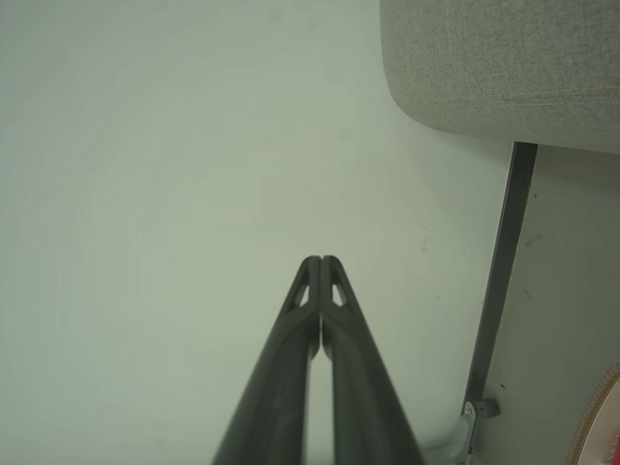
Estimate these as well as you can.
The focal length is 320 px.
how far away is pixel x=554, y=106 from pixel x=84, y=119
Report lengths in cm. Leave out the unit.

58.2

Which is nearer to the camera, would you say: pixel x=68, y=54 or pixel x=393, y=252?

pixel x=68, y=54

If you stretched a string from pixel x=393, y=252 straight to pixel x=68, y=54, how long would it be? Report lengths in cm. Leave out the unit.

60.6

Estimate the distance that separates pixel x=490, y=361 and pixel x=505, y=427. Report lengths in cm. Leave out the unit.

16.1

